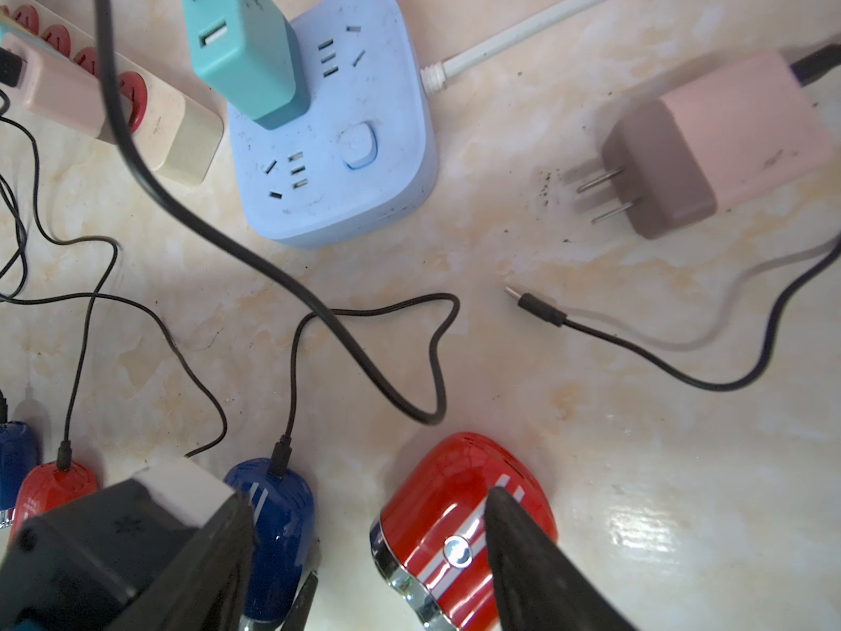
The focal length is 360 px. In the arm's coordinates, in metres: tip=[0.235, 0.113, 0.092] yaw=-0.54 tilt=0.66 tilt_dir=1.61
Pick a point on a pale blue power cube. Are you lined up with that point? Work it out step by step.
Pale blue power cube: at (340, 137)
Where the gripper would land if lowered straight down: (439, 435)
Error right in the picture ≈ -0.032 m
Error up in the picture ≈ 0.124 m
Picture right, in the arm's axes = (cos(yaw), sin(yaw)) = (cos(-0.54), sin(-0.54)) = (0.858, -0.514)
Picture up, in the arm's axes = (-sin(yaw), cos(yaw)) = (0.514, 0.858)
Move = error right * picture right + error up * picture up = -0.032 * (0.858, -0.514) + 0.124 * (0.514, 0.858) = (0.036, 0.123) m
Goal = tip + move = (0.235, 0.113) + (0.036, 0.123) = (0.271, 0.236) m
Distance to move = sqrt(0.036^2 + 0.123^2) = 0.128 m
Lined up (within 0.02 m)? 0.128 >= 0.02, so no
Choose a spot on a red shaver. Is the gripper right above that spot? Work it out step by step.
Red shaver: at (444, 526)
Where the gripper would land if lowered straight down: (439, 435)
Error right in the picture ≈ 0.009 m
Error up in the picture ≈ -0.025 m
Picture right, in the arm's axes = (cos(yaw), sin(yaw)) = (cos(-0.54), sin(-0.54)) = (0.858, -0.514)
Picture up, in the arm's axes = (-sin(yaw), cos(yaw)) = (0.514, 0.858)
Move = error right * picture right + error up * picture up = 0.009 * (0.858, -0.514) + (-0.025) * (0.514, 0.858) = (-0.005, -0.026) m
Goal = tip + move = (0.235, 0.113) + (-0.005, -0.026) = (0.230, 0.087) m
Distance to move = sqrt((-0.005)^2 + (-0.026)^2) = 0.026 m
Lined up (within 0.02 m)? 0.026 >= 0.02, so no
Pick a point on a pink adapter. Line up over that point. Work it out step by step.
Pink adapter: at (721, 133)
Where the gripper would land if lowered straight down: (439, 435)
Error right in the picture ≈ 0.099 m
Error up in the picture ≈ 0.104 m
Picture right, in the arm's axes = (cos(yaw), sin(yaw)) = (cos(-0.54), sin(-0.54)) = (0.858, -0.514)
Picture up, in the arm's axes = (-sin(yaw), cos(yaw)) = (0.514, 0.858)
Move = error right * picture right + error up * picture up = 0.099 * (0.858, -0.514) + 0.104 * (0.514, 0.858) = (0.138, 0.038) m
Goal = tip + move = (0.235, 0.113) + (0.138, 0.038) = (0.373, 0.151) m
Distance to move = sqrt(0.138^2 + 0.038^2) = 0.143 m
Lined up already (within 0.02 m)? 0.143 >= 0.02, so no
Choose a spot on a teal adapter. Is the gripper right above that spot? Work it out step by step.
Teal adapter: at (251, 55)
Where the gripper would land if lowered straight down: (439, 435)
Error right in the picture ≈ -0.050 m
Error up in the picture ≈ 0.139 m
Picture right, in the arm's axes = (cos(yaw), sin(yaw)) = (cos(-0.54), sin(-0.54)) = (0.858, -0.514)
Picture up, in the arm's axes = (-sin(yaw), cos(yaw)) = (0.514, 0.858)
Move = error right * picture right + error up * picture up = -0.050 * (0.858, -0.514) + 0.139 * (0.514, 0.858) = (0.029, 0.145) m
Goal = tip + move = (0.235, 0.113) + (0.029, 0.145) = (0.264, 0.258) m
Distance to move = sqrt(0.029^2 + 0.145^2) = 0.148 m
Lined up (within 0.02 m)? 0.148 >= 0.02, so no
